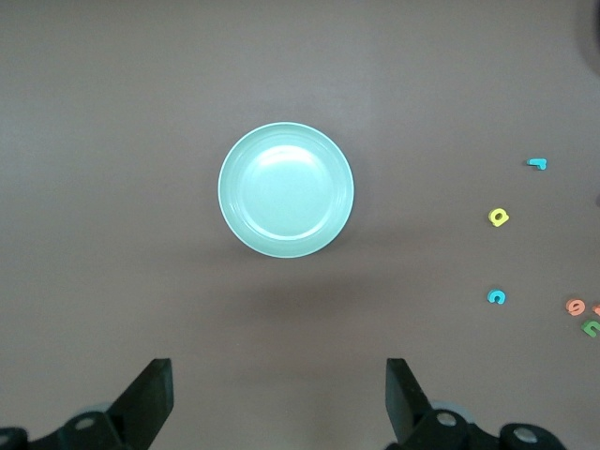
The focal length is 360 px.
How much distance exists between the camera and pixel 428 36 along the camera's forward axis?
516 millimetres

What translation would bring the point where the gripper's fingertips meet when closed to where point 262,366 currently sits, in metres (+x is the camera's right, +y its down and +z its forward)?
(-0.056, 0.165, 0.436)

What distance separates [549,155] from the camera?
0.542 m

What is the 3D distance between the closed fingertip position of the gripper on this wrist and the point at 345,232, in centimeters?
41.0

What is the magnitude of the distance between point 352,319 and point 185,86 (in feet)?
1.440

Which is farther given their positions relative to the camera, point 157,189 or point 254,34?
point 157,189

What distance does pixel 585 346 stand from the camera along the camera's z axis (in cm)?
59.2

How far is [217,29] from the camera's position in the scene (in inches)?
20.33

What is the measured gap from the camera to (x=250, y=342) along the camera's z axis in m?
0.594

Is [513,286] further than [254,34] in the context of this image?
Yes

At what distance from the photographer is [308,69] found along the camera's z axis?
20.66 inches

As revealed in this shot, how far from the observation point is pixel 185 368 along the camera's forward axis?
0.603 meters

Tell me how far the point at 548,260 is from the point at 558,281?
0.040 meters

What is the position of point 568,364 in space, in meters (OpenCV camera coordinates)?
(0.441, 0.224, 0.598)

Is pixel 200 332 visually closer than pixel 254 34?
No

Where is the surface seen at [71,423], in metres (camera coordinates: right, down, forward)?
(-0.067, 0.056, 0.104)

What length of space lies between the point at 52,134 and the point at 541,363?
33.74 inches

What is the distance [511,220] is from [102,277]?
65.0cm

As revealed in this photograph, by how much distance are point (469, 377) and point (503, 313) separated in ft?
0.400

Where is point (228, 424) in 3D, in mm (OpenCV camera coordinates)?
(-128, 335, 619)

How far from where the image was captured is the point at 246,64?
20.62 inches

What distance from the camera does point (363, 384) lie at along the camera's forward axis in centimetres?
60.5

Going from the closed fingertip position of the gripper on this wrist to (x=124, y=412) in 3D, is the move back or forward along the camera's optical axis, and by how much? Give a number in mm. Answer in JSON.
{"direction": "back", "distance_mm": 51}

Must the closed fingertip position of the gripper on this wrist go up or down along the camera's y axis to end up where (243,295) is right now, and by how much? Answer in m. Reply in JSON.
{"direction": "down", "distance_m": 0.044}

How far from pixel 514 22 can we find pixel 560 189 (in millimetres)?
254
